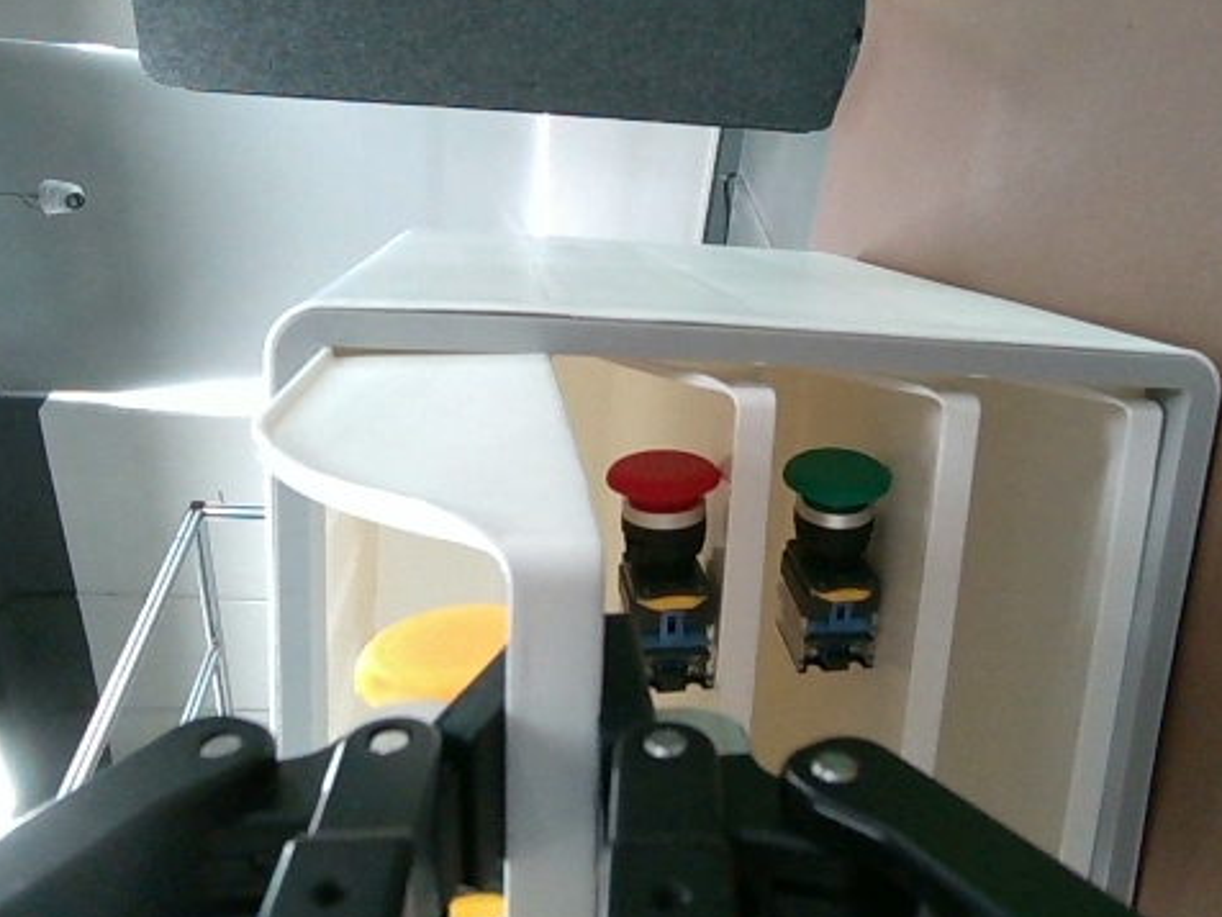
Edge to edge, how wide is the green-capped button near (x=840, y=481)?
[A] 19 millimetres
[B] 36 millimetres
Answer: [B]
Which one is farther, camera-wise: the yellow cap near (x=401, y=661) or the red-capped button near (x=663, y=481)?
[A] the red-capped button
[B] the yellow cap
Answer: [A]
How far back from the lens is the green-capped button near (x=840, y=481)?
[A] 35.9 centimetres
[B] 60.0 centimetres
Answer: [A]
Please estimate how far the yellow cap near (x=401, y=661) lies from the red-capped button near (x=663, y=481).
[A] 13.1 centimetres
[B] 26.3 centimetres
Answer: [A]
